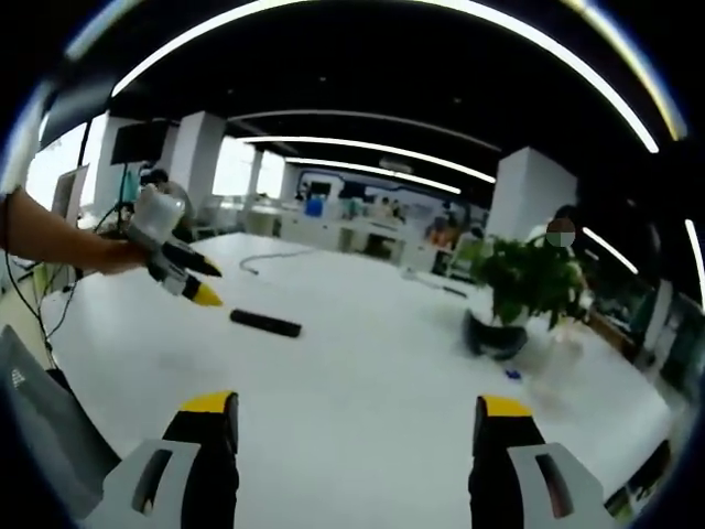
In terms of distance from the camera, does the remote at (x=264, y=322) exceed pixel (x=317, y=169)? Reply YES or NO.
NO
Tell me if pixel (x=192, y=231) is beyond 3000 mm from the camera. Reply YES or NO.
NO
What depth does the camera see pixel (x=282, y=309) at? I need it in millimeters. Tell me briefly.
Roughly 517 mm.
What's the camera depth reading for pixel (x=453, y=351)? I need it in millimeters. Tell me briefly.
About 475 mm from the camera.
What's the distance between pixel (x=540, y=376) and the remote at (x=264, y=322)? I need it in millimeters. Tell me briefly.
Around 643 mm, point to point.
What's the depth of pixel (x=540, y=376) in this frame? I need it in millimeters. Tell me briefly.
Roughly 396 mm from the viewpoint.
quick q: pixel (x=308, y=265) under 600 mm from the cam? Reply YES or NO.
NO
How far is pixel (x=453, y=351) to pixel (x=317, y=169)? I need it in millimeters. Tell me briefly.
Approximately 4910 mm.
